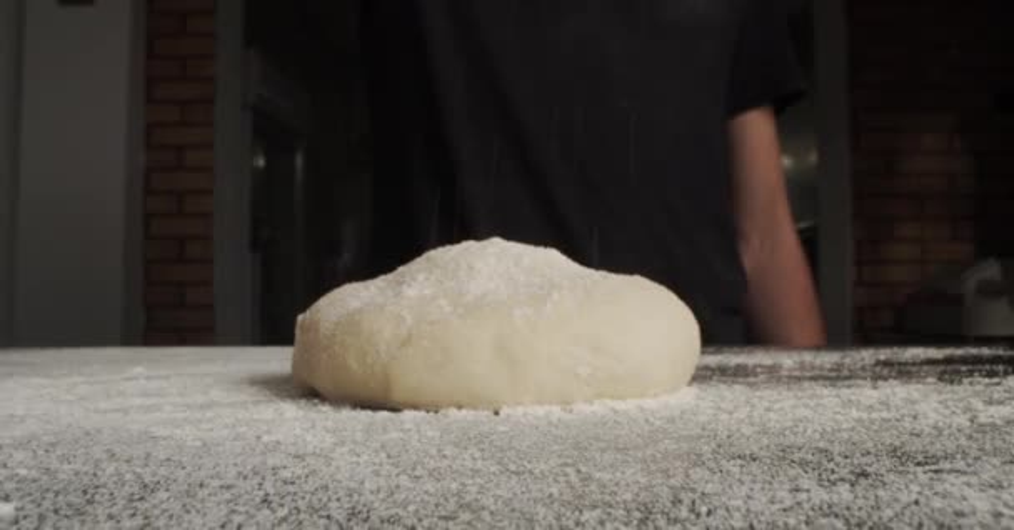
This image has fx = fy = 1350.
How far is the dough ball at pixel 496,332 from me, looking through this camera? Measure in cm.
75.9
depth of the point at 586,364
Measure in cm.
75.8
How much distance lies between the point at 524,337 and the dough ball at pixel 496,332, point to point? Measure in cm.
1.6
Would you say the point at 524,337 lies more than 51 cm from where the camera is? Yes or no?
yes
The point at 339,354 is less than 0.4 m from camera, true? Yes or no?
no
